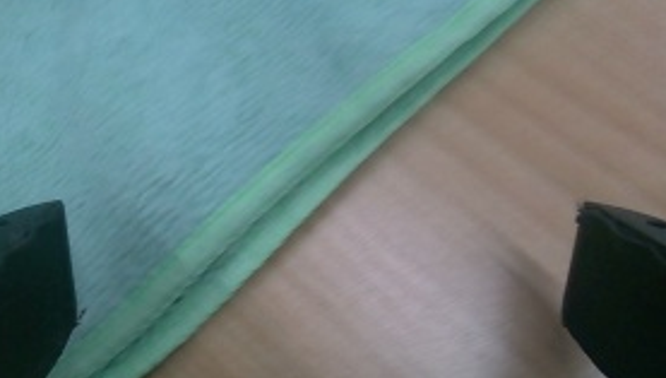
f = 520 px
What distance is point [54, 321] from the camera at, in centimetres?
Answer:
7.5 centimetres
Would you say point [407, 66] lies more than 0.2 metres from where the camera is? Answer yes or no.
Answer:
No
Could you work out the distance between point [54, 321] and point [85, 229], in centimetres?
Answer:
4.0 centimetres
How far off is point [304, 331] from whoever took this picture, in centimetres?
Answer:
10.5 centimetres
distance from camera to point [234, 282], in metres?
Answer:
0.108 metres
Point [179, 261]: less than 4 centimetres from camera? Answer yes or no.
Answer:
No
